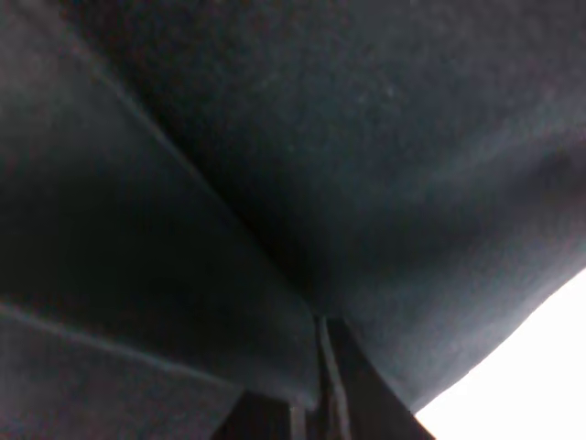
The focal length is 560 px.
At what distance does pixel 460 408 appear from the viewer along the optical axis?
0.644 ft

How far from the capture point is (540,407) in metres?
0.219

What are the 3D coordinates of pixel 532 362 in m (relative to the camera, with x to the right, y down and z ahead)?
(0.084, 0.050, 0.199)

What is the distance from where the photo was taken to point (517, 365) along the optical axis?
196mm

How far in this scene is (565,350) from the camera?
0.203 m

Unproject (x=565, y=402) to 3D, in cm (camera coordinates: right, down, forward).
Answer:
(10.9, 7.3, 22.6)

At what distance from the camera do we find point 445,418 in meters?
0.195

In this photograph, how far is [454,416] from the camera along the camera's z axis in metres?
0.197

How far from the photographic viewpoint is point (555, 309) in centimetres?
18.7

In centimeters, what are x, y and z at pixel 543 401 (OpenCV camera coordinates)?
(9.6, 7.0, 21.8)

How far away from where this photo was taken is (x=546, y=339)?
0.194m

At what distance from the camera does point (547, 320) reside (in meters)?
0.188
